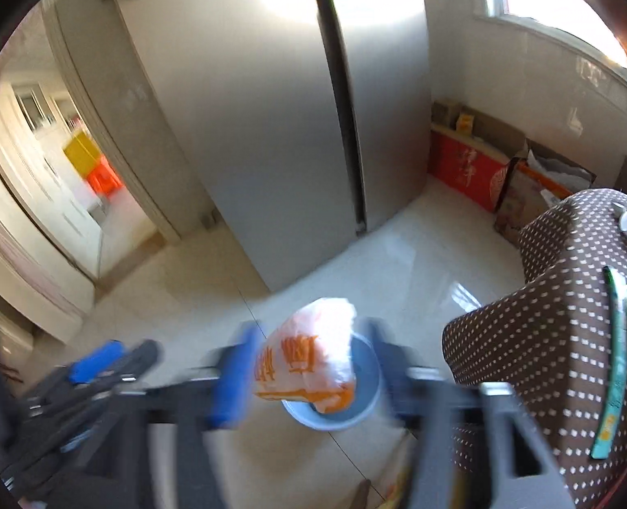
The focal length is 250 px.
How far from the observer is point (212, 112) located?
1.484 feet

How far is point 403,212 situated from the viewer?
1.12 m

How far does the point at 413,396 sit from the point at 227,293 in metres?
1.04

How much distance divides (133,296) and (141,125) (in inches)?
36.19

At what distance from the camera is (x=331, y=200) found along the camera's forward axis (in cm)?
82.3

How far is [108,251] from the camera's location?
1.49m

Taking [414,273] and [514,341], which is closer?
[514,341]

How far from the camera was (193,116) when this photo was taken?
1.424 ft

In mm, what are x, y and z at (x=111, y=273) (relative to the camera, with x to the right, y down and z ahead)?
(-1412, 117, 1322)

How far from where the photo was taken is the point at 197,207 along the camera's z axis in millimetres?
1299

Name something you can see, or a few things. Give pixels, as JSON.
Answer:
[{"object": "bin", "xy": [332, 414]}, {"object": "brown dotted cloth", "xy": [553, 336]}]

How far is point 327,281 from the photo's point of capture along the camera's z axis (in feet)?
3.19

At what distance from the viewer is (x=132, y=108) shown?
0.77 m

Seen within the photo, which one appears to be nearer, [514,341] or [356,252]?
[514,341]

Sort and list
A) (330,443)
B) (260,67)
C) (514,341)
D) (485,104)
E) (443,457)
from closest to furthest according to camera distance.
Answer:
1. (443,457)
2. (514,341)
3. (260,67)
4. (330,443)
5. (485,104)

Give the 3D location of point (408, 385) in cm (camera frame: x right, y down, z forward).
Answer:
(3.5, 4.7, 7.8)

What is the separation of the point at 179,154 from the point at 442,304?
1.35 meters

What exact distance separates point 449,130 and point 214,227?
132.5cm
